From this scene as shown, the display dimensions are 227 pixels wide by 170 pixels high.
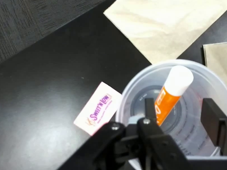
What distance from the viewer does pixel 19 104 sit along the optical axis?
26.7 centimetres

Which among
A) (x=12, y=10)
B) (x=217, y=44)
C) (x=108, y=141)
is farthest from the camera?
(x=12, y=10)

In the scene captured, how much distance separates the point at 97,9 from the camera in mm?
268

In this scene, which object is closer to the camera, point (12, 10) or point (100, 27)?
point (100, 27)

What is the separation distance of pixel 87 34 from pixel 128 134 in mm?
178

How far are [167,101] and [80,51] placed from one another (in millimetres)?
139

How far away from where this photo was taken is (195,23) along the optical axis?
0.855ft

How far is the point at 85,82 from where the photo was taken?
0.263m

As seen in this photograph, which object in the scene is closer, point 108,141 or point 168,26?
point 108,141

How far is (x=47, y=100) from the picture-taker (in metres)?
0.265

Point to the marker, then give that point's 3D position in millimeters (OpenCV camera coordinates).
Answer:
[167, 101], at (46, 14, 172)

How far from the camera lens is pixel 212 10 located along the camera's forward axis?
26.0 cm

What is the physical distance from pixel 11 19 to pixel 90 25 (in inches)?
44.90

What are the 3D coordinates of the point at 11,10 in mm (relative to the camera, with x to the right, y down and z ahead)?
(-555, -413, 1241)

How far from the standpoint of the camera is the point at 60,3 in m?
1.237

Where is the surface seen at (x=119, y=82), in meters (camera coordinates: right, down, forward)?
(0.008, -0.003, 0.261)

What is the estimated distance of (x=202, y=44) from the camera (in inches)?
10.21

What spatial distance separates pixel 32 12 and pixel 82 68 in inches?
44.19

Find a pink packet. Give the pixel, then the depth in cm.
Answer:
(99, 107), 25.9 cm
